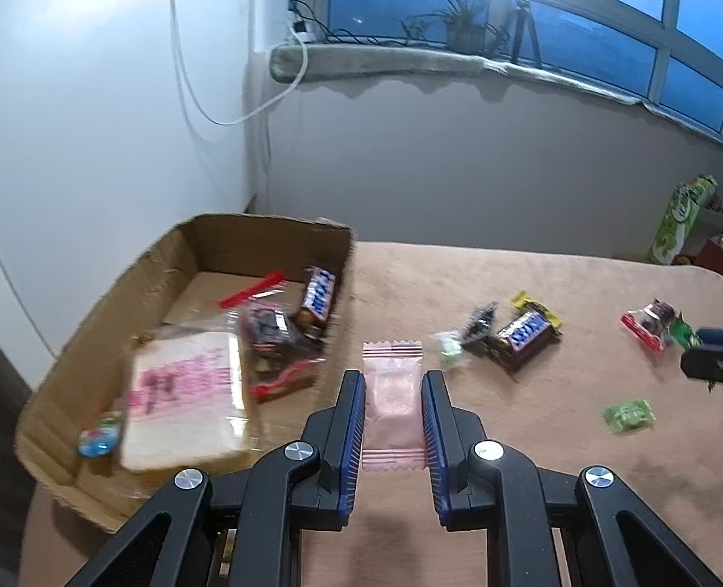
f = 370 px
sensor-to-pixel (218,146) distance: 54.2 centimeters.
depth of pixel (134,152): 31.7 centimeters.
pixel (555,28) camera range: 104.7 centimeters.
pixel (340,279) distance from lens: 31.9 centimeters.
depth of pixel (335,162): 74.4 centimeters.
